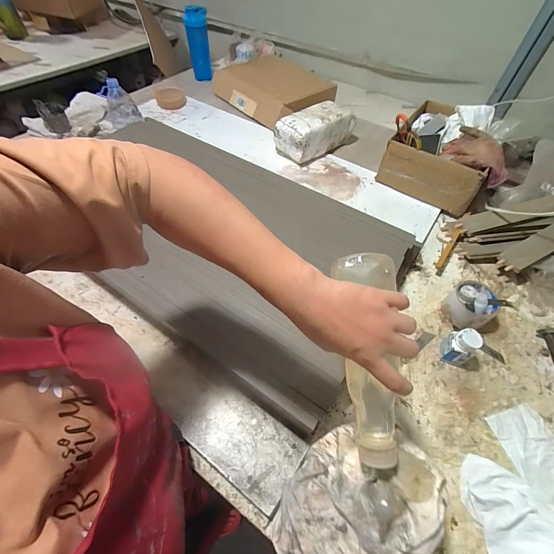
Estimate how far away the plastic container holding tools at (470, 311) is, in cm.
56.6
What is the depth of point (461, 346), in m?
0.49
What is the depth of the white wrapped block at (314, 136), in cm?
86.9
